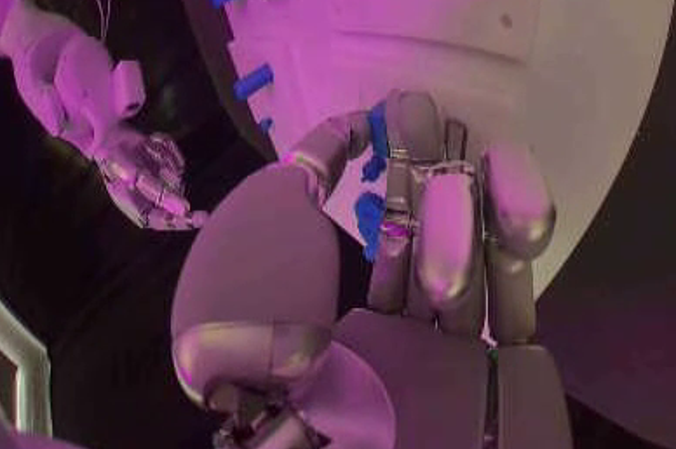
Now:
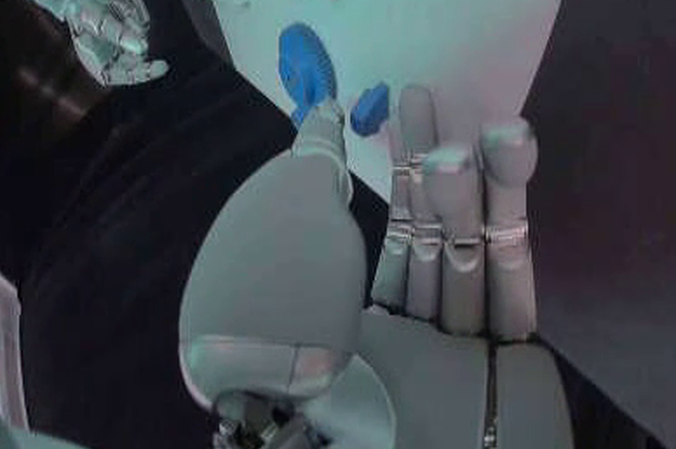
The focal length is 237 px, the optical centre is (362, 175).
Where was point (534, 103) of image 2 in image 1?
[558, 279]
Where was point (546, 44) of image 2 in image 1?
[568, 255]
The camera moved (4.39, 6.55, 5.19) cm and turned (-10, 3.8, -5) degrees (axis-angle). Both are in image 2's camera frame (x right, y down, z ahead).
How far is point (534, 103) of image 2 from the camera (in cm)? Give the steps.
Same point in image 1: (558, 279)
Lens distortion: too large to triangulate
Estimated depth ≈ 7.9 cm
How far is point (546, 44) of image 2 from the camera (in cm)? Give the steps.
Same point in image 1: (568, 255)
Lens distortion: too large to triangulate
Estimated depth ≈ 6.4 cm
